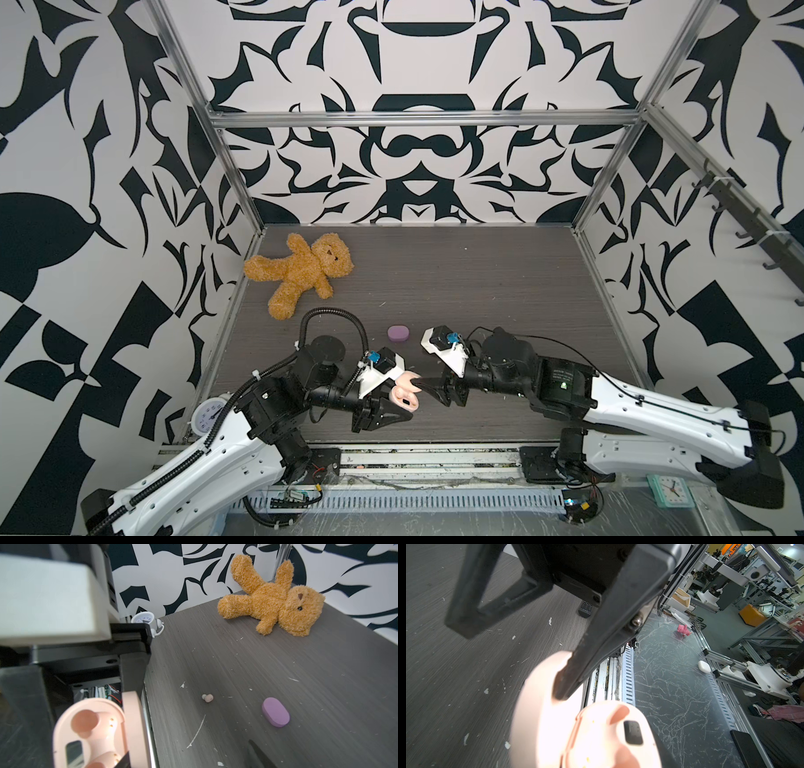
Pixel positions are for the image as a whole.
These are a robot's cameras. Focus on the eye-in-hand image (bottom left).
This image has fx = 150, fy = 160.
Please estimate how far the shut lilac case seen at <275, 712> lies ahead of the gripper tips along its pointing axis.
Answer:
That'd be 6.9 inches.
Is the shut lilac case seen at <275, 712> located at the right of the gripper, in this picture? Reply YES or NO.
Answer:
YES
